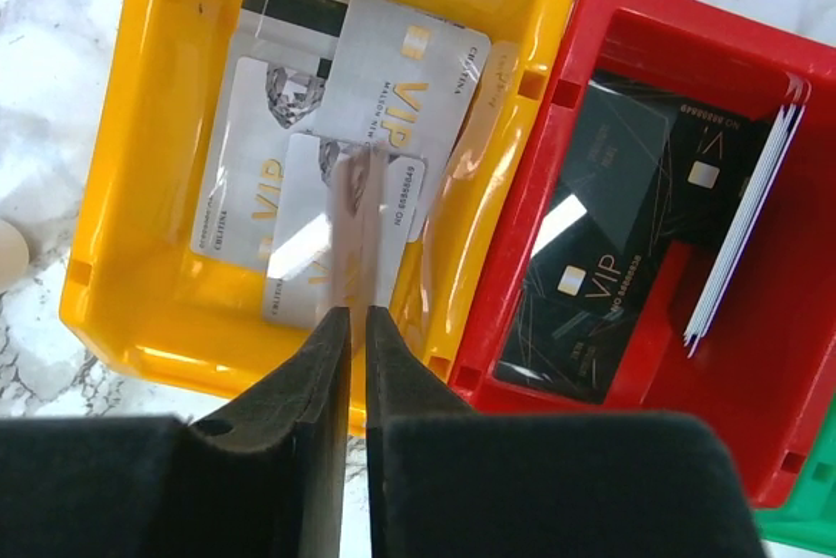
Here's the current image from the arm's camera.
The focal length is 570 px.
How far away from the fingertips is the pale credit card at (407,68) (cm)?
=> About 10.8 cm from the pale credit card at (407,68).
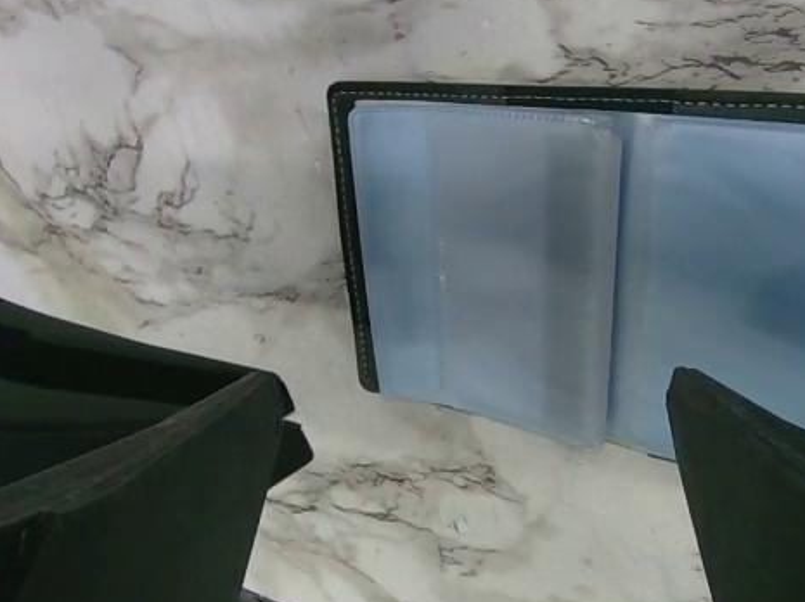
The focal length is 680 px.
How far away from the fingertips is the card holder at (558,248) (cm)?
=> About 5.0 cm from the card holder at (558,248).
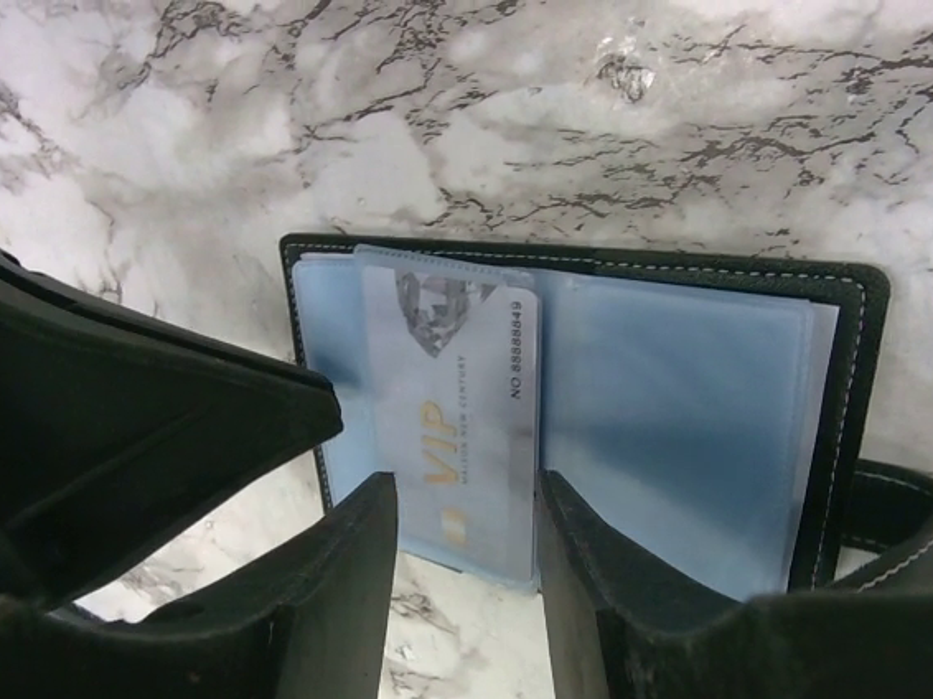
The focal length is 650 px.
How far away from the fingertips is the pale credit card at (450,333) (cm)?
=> About 4.1 cm from the pale credit card at (450,333).
